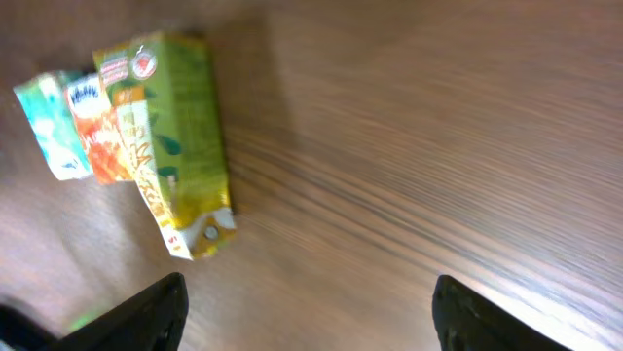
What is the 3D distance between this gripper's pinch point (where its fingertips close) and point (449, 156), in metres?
0.119

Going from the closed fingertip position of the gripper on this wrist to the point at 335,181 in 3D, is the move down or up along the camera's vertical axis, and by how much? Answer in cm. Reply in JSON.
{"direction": "up", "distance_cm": 3.0}

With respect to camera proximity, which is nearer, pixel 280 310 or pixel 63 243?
pixel 280 310

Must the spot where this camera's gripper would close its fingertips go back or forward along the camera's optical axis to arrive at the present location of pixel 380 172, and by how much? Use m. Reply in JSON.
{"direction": "forward", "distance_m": 0.094}

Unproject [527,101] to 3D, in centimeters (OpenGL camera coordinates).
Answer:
(10.7, 3.5, -15.3)

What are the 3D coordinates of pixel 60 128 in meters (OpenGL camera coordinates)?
(-0.188, 0.035, -0.237)

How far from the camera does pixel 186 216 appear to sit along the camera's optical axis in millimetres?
192

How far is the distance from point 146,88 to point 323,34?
0.103m

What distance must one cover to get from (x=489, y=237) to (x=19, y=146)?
41.7 cm

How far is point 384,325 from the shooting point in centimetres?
21.6

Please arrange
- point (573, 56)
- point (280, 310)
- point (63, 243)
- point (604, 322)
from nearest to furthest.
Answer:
1. point (573, 56)
2. point (604, 322)
3. point (280, 310)
4. point (63, 243)

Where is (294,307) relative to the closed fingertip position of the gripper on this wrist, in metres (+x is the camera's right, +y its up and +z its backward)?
(-0.011, -0.067, -0.145)

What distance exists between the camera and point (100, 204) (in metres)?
0.291

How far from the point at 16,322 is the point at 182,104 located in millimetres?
450

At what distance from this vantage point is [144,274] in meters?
0.295

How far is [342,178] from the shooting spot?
0.199 m

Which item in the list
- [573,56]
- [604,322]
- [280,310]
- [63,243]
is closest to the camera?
[573,56]

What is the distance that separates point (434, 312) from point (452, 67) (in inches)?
4.83

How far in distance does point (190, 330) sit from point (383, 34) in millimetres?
293

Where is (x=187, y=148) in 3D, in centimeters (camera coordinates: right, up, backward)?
(-7.2, 1.5, -18.8)

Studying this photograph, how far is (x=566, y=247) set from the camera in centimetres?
16.4

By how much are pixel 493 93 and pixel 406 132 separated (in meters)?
0.046

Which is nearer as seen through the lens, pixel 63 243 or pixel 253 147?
pixel 253 147

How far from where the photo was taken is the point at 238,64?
0.668 ft

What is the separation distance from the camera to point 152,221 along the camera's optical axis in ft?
0.891

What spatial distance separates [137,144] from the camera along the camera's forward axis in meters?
0.179
